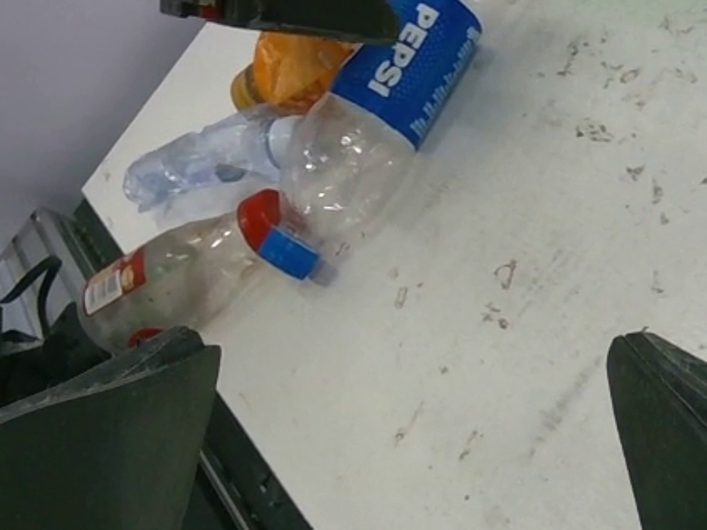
In this image, the depth of the spot at pixel (427, 525) is roughly twelve inches.
The spot at pixel (694, 142) is farther from the camera than the spot at pixel (142, 419) by seven inches.
Of the spot at pixel (310, 470) and the spot at pixel (629, 182), the one in front from the camera's view is the spot at pixel (629, 182).
The spot at pixel (482, 300) lies at roughly thirteen inches from the camera.
